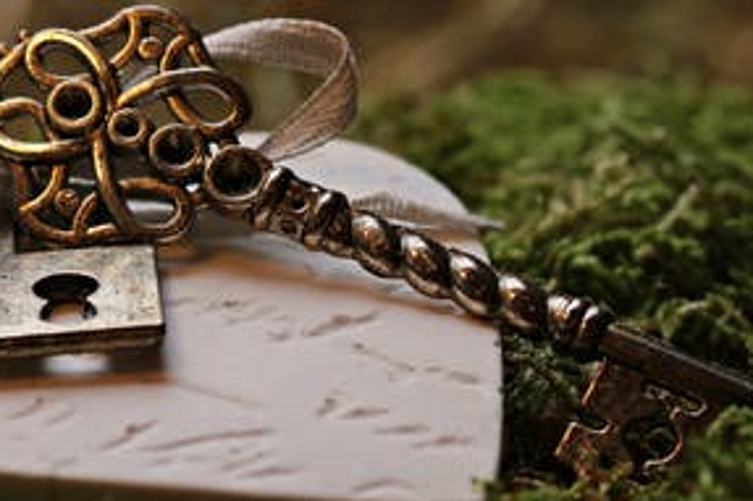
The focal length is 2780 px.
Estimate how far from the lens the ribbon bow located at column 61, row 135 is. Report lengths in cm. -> The ribbon bow located at column 61, row 135 lies at roughly 32.4cm from the camera.
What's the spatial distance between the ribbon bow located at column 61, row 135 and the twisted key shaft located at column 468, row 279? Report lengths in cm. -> From the ribbon bow located at column 61, row 135 to the twisted key shaft located at column 468, row 279 it is 5.1cm.
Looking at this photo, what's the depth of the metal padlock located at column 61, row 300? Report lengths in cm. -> The metal padlock located at column 61, row 300 is at a depth of 31.8cm.
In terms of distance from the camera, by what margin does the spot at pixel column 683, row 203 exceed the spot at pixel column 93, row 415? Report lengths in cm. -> Along the optical axis, the spot at pixel column 683, row 203 is offset behind the spot at pixel column 93, row 415 by 6.0cm.
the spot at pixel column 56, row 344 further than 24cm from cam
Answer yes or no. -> Yes
